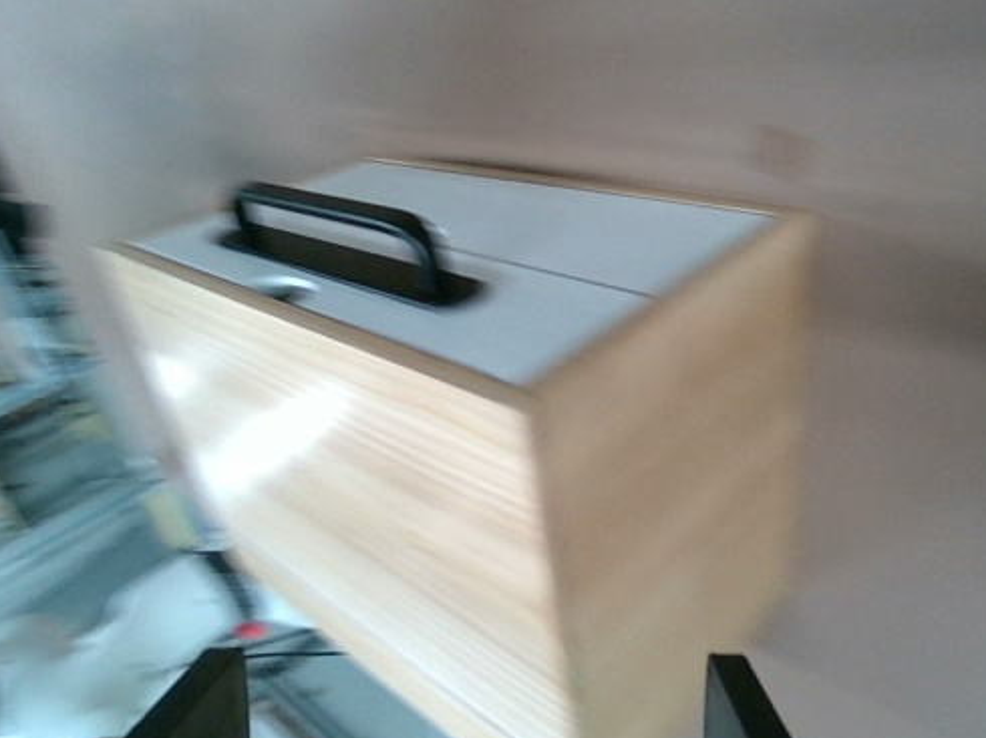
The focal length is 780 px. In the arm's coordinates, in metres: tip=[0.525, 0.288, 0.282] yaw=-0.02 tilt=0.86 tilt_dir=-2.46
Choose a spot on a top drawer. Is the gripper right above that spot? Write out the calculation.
Top drawer: pixel (393, 322)
Going straight down, the gripper lands at: (934, 231)
Gap right in the picture ≈ -0.150 m
Gap up in the picture ≈ -0.021 m
Picture right, in the arm's axes = (cos(yaw), sin(yaw)) = (cos(-0.02), sin(-0.02)) = (1.000, -0.020)
Picture up, in the arm's axes = (-sin(yaw), cos(yaw)) = (0.020, 1.000)
Move = gap right * picture right + gap up * picture up = -0.150 * (1.000, -0.020) + (-0.021) * (0.020, 1.000) = (-0.150, -0.018) m
Target = tip + move = (0.525, 0.288) + (-0.150, -0.018) = (0.375, 0.270) m
Distance to move = sqrt((-0.150)^2 + (-0.018)^2) = 0.151 m
Lined up (within 0.02 m)? 0.151 >= 0.02, so no
